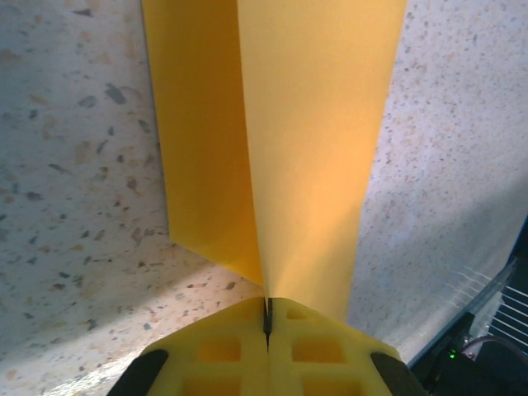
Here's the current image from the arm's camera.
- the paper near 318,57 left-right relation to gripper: right
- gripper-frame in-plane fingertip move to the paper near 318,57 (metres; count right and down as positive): [0.015, -0.066]
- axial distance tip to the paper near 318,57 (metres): 0.046
